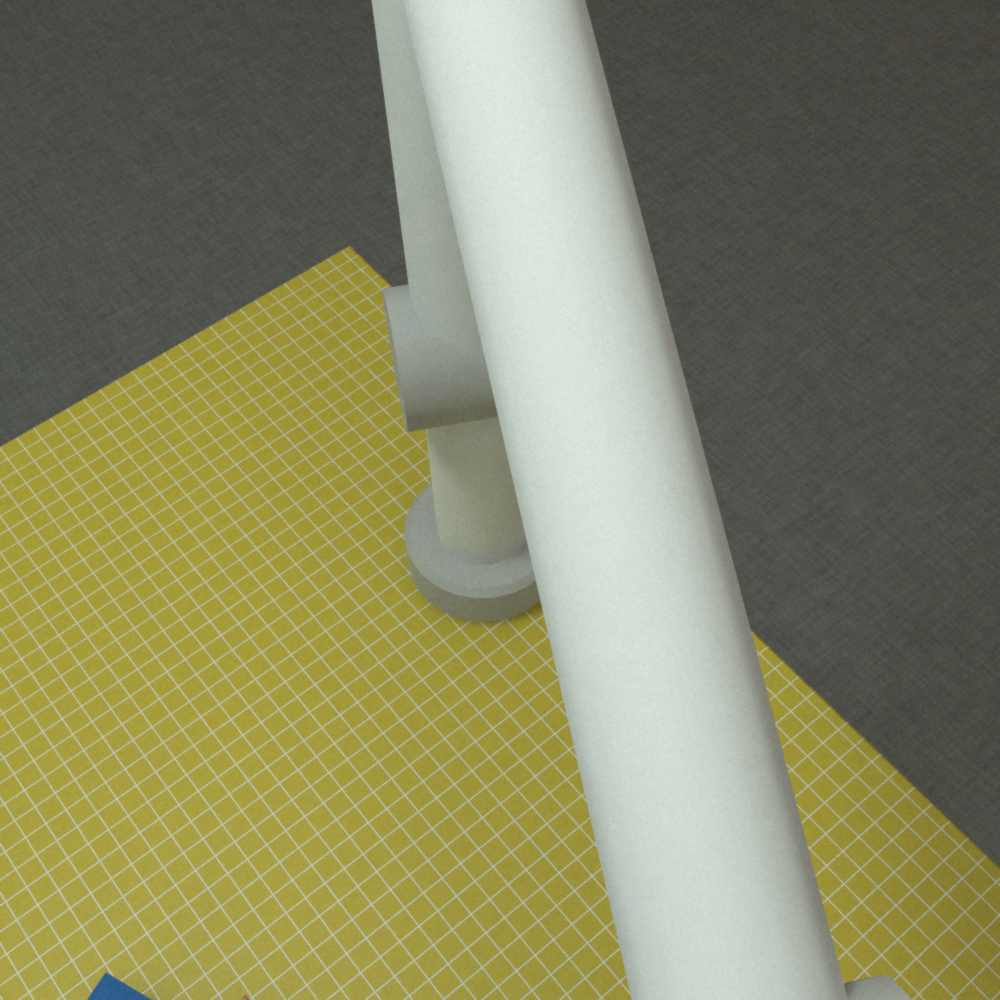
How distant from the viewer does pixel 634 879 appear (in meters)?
0.330

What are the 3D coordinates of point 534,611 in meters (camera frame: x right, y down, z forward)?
(0.020, 0.064, 0.773)

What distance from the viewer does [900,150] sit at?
6.907 feet

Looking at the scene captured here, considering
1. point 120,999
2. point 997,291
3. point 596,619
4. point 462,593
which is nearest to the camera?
point 596,619

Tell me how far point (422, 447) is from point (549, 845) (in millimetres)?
266

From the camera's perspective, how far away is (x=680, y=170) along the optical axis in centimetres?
209.2

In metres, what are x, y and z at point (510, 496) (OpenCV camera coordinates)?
(0.005, -0.002, 0.703)

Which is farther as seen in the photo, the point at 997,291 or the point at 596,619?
the point at 997,291

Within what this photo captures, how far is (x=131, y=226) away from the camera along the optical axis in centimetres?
205.0

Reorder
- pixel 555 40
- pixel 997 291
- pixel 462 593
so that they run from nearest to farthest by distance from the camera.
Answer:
pixel 555 40, pixel 462 593, pixel 997 291

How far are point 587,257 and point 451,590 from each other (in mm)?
408

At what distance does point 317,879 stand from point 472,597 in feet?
0.556

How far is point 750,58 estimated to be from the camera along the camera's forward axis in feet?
7.336

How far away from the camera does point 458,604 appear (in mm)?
754

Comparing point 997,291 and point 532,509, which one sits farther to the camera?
point 997,291

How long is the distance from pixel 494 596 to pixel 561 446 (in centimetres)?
40.1

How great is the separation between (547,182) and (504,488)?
0.343 metres

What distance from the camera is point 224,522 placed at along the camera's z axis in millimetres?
812

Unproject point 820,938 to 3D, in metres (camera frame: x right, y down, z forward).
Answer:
(0.078, 0.107, 0.328)

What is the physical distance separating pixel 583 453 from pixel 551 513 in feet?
0.059

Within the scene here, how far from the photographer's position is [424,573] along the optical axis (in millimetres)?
752

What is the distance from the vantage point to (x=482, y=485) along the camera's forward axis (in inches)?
27.01
